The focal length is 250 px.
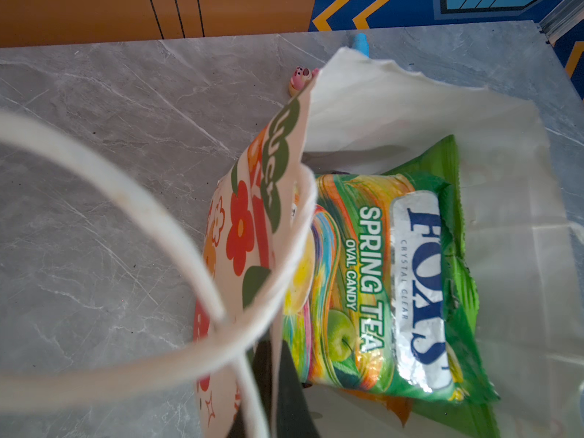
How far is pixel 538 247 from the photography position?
14.9 centimetres

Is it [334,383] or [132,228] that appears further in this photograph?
[132,228]

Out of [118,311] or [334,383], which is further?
[118,311]

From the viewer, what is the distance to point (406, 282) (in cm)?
12.2

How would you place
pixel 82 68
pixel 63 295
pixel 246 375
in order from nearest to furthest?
pixel 246 375, pixel 63 295, pixel 82 68

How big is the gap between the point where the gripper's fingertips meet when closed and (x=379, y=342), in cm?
5.5

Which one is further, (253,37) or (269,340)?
(253,37)

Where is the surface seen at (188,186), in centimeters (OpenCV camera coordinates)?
(-15.4, -4.4, 35.1)

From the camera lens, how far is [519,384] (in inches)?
5.23

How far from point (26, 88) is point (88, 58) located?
9.9cm

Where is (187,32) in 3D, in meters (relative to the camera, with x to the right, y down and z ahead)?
(-0.192, -0.318, 0.429)

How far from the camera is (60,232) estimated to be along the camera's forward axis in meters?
0.305

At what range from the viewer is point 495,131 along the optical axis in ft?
0.545

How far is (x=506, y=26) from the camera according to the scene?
565 millimetres

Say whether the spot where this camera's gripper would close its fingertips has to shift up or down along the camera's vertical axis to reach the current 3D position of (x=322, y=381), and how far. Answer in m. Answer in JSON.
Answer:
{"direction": "down", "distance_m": 0.029}

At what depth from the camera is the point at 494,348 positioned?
0.476 ft

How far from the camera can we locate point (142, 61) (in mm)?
389

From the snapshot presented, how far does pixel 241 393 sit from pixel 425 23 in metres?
0.701

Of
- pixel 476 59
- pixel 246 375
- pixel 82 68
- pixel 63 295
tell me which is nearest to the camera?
pixel 246 375

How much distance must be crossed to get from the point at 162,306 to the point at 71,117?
11.85 inches

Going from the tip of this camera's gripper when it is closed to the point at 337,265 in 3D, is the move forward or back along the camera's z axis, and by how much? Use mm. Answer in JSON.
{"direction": "forward", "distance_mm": 34}

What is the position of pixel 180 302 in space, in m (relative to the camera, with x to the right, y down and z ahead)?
(-0.146, 0.102, 0.312)

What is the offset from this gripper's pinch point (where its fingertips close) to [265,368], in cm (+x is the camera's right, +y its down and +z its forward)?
(-0.1, -0.5, -1.7)

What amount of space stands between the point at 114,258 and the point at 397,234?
13.54 inches

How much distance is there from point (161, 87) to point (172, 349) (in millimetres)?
368

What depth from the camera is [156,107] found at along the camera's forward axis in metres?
0.373

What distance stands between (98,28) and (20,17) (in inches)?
3.94
